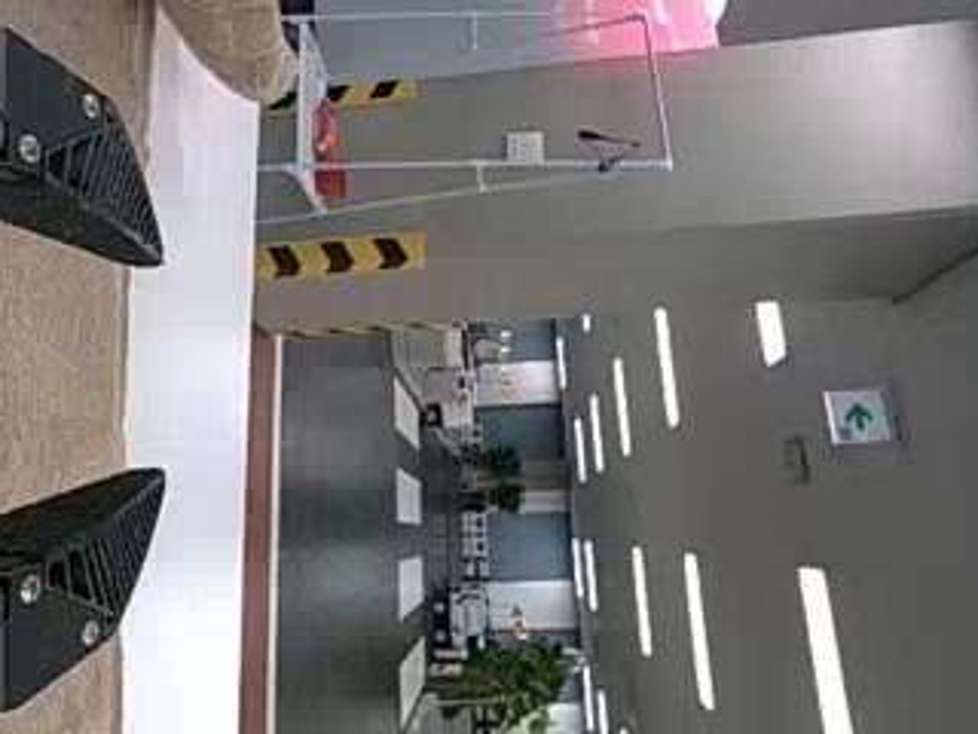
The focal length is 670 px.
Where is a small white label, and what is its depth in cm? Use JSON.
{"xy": [860, 423], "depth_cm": 276.2}
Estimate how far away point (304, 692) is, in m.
3.377
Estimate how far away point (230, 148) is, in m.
0.551
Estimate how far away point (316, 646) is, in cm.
362.7
